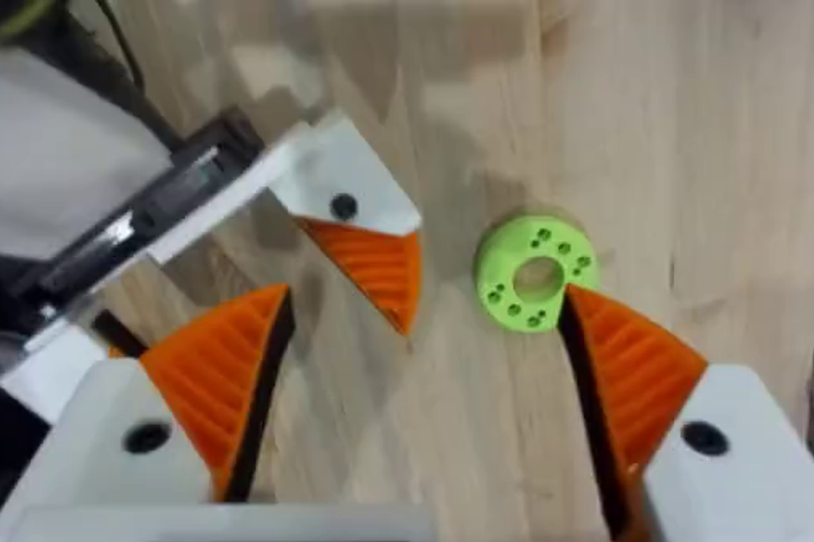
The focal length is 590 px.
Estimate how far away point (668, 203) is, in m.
0.437
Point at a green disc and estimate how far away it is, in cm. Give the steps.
Pixel: (538, 258)
Opposite edges: (488, 313), (575, 229)
Span in the image = √((575 − 488)² + (313 − 229)²) = 121 px
Real span ≈ 8.6 cm
Distance from the camera = focal length × real span ÷ span in the image = 590 × 8.6 ÷ 121 = 41.9 cm
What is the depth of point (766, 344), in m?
0.489
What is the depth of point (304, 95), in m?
0.387
